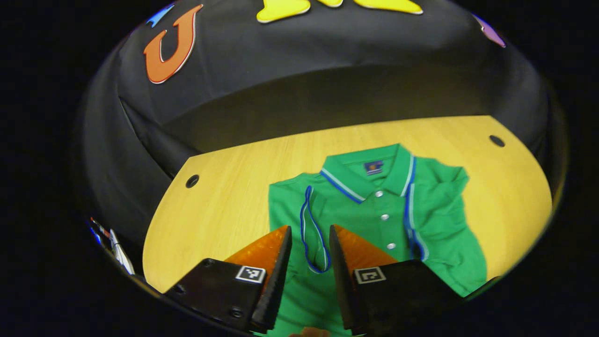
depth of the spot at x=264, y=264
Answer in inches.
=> 2.7 in
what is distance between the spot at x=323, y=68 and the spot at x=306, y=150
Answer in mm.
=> 225 mm
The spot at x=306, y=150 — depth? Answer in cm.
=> 36.2 cm
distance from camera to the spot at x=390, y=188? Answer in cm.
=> 22.9 cm
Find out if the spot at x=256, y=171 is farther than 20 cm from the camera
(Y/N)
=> Y
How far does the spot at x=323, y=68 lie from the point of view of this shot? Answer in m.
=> 0.241 m
